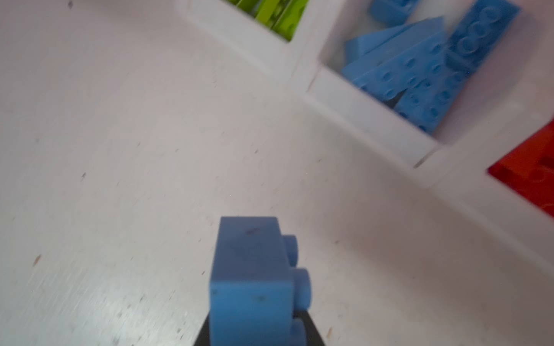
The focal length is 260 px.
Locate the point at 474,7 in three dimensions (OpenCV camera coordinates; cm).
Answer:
(15.6, -12.4, 22.1)

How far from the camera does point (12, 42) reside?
239mm

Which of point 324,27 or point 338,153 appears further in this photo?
point 338,153

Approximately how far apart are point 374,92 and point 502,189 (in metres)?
0.097

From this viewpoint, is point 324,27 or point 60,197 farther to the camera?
point 60,197

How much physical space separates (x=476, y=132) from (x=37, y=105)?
1.162 ft

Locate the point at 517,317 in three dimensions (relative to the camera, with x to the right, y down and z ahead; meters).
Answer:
(0.171, 0.096, 0.203)

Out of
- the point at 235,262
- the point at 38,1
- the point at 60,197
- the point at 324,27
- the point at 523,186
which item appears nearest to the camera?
the point at 235,262

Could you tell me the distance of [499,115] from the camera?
0.497 feet

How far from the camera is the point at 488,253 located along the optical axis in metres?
0.210

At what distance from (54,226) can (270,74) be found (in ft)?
0.727

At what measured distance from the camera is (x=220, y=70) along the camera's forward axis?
0.235 meters

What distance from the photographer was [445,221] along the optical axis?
0.214 metres

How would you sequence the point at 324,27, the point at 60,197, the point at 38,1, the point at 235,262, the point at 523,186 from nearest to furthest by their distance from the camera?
the point at 235,262
the point at 324,27
the point at 523,186
the point at 60,197
the point at 38,1

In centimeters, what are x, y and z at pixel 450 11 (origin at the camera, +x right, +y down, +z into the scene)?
(15.2, -13.5, 24.3)

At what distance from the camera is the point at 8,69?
0.233m

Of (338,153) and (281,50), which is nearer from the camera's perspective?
(281,50)

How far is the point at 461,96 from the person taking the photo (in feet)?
0.701

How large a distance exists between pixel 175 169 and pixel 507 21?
288 mm

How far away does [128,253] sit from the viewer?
204mm

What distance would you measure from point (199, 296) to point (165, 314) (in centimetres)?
3.0

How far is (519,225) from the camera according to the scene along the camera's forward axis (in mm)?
175

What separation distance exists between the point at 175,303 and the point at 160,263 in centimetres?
3.2
